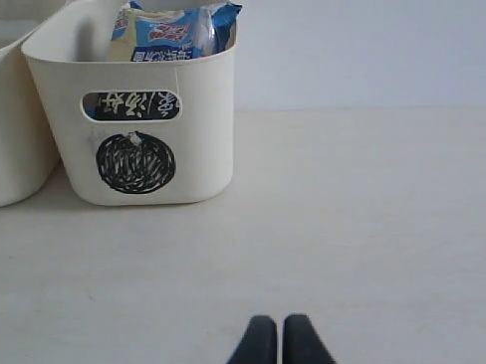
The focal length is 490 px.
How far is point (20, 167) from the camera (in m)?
0.453
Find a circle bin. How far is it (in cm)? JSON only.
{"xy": [203, 128], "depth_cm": 42.7}
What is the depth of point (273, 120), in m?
0.636
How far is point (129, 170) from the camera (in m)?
0.439
